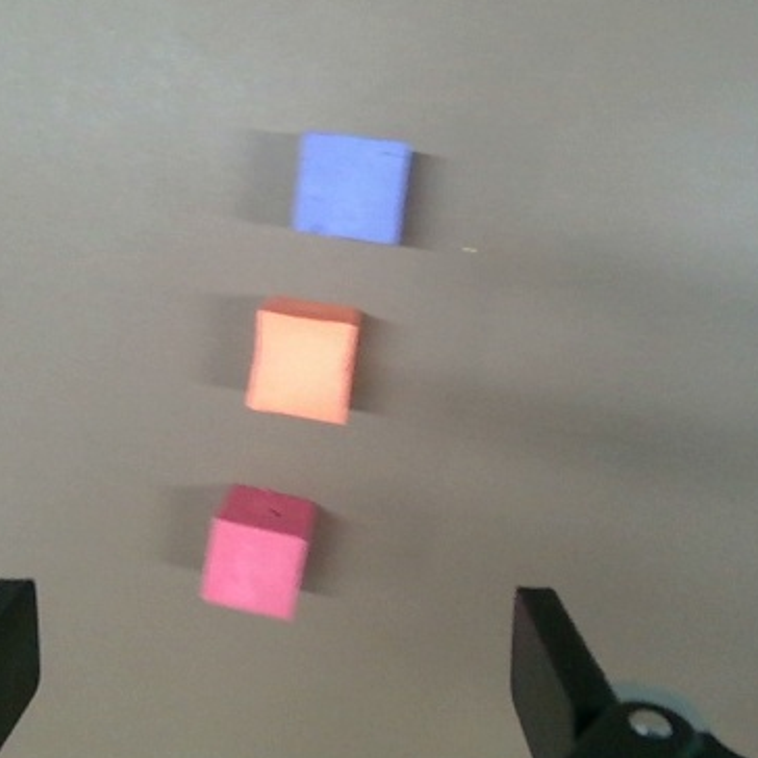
With y measured upward from the image's bottom edge, which of the red-pink cube near x=263, y=527 or the purple-blue cube near x=350, y=178 comes first when sorting by y ascending?
Answer: the red-pink cube
To drag a selection box from the center of the red-pink cube near x=263, y=527 to the center of the orange block near x=305, y=338 in top-origin pixel coordinates, would the y displacement be positive or negative?
Answer: negative
